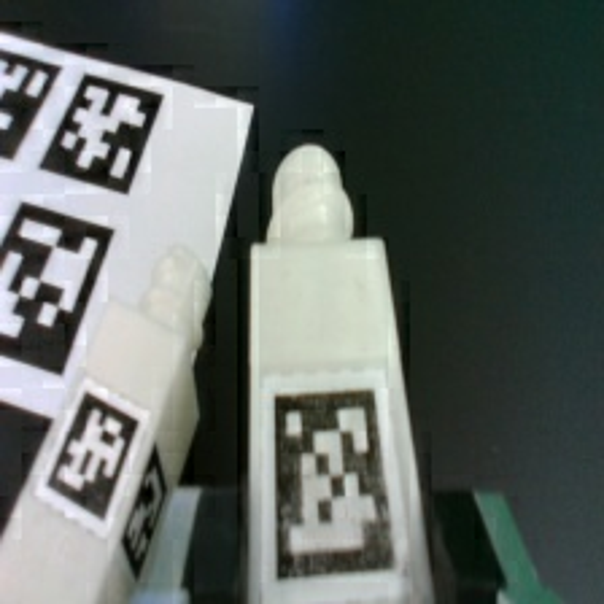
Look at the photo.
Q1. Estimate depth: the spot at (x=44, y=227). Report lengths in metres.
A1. 0.197 metres

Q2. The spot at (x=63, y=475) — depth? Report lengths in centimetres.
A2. 12.5 centimetres

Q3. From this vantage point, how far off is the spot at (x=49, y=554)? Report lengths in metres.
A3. 0.116 metres

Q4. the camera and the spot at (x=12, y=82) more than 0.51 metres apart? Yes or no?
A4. No

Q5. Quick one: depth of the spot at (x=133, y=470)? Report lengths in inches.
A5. 5.0 inches

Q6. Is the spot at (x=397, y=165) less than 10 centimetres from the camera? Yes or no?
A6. No

